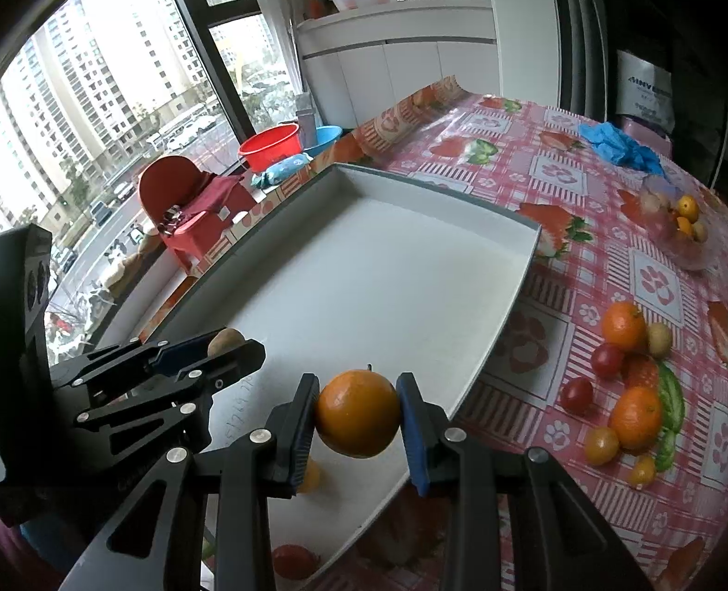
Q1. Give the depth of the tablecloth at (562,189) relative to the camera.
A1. 24.9 centimetres

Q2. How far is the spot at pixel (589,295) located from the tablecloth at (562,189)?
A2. 15.0 centimetres

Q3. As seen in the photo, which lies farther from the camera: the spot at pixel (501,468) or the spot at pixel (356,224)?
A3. the spot at pixel (356,224)

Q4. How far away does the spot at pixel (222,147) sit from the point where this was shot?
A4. 150.8 centimetres

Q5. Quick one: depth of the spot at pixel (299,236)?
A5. 26.5 centimetres

